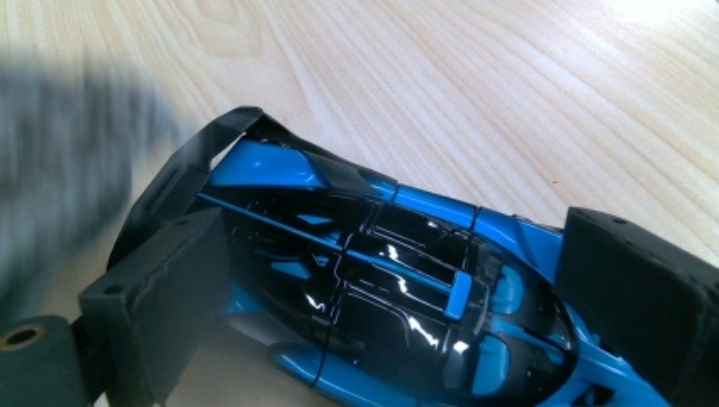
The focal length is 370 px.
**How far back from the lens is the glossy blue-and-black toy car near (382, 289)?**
Approximately 86 mm.

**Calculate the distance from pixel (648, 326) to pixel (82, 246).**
Approximately 165 mm.

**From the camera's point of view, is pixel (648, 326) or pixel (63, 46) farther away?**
Pixel (63, 46).

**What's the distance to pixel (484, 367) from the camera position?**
Approximately 83 mm.

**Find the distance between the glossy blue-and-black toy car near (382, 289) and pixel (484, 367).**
Approximately 29 mm.

